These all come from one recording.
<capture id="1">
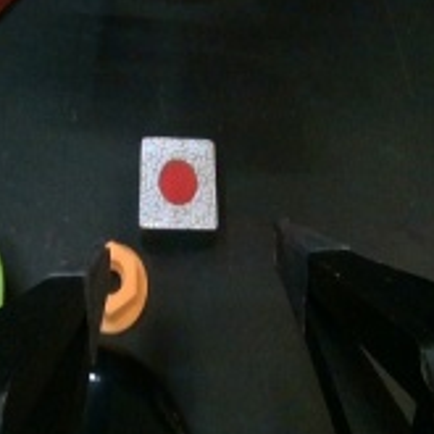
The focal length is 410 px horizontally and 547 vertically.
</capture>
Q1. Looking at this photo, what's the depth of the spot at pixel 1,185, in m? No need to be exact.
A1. 0.19 meters.

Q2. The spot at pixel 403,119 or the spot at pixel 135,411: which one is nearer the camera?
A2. The spot at pixel 135,411.

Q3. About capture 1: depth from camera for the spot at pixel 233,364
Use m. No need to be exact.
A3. 0.19 meters.

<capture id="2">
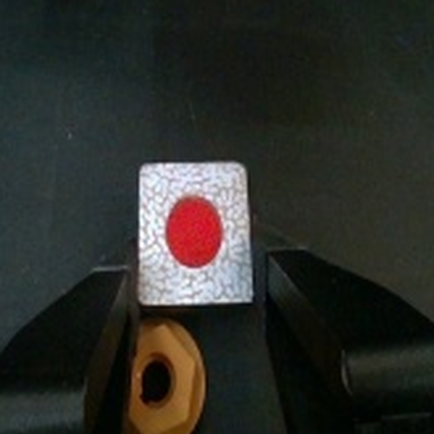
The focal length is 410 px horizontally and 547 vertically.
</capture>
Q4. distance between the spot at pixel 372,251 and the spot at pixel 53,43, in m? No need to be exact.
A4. 0.13 meters.

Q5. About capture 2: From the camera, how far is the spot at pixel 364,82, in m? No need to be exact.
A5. 0.17 meters.

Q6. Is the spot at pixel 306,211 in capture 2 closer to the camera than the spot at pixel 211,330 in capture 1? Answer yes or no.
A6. Yes.

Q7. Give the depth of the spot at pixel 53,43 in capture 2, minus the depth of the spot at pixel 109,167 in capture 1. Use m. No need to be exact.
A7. -0.05 meters.

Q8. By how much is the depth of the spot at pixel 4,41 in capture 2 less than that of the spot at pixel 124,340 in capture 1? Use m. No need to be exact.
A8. 0.03 meters.

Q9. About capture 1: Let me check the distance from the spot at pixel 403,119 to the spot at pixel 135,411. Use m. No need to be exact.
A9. 0.19 meters.

